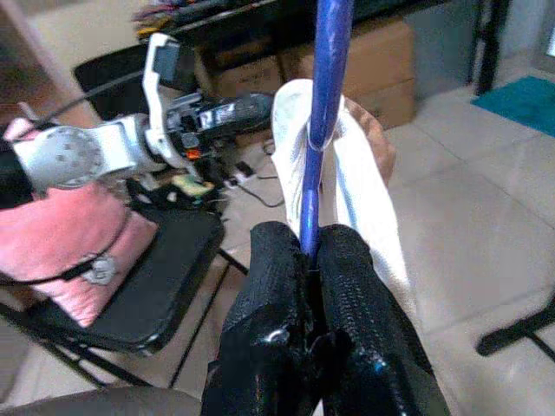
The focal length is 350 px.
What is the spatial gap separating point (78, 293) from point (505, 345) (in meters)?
0.969

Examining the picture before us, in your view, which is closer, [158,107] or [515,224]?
[158,107]

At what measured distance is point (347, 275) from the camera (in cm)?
7.1

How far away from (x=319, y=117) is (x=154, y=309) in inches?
30.01

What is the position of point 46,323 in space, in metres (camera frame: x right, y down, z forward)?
(-0.522, 0.263, 0.774)

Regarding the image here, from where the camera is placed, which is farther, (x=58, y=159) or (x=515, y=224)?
(x=515, y=224)

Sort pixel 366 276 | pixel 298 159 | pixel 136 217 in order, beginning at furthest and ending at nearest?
pixel 136 217 → pixel 298 159 → pixel 366 276

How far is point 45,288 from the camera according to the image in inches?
28.18

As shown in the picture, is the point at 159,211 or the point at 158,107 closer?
the point at 158,107

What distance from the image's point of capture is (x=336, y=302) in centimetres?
6.6

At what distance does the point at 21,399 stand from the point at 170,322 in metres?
0.859

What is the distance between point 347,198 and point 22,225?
0.752m

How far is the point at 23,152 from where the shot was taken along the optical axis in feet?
0.980

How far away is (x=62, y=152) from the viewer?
1.020ft

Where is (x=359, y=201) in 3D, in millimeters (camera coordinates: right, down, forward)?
(29, -1, 129)

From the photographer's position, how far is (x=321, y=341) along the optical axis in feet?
0.209

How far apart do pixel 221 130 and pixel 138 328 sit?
0.571 meters

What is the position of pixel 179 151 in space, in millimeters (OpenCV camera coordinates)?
(-95, -51, 330)

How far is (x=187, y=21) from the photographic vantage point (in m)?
1.245

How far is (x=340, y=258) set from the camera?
0.077m

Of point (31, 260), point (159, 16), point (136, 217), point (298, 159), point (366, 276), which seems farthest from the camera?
point (159, 16)

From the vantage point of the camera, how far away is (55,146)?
1.004ft

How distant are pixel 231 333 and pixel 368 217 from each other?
0.256ft
